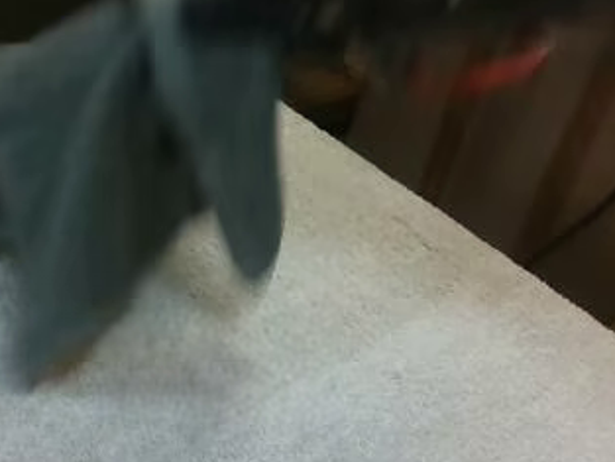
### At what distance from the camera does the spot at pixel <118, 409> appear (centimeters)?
About 55.9 centimeters

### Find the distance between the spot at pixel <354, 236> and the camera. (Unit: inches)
About 28.2 inches

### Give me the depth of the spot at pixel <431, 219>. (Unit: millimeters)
About 751 millimeters

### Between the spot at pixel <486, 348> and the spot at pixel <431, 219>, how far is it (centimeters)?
About 11.6 centimeters

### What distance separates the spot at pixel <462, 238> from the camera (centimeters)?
About 74.3 centimeters

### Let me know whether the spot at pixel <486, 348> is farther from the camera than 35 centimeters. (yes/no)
Yes

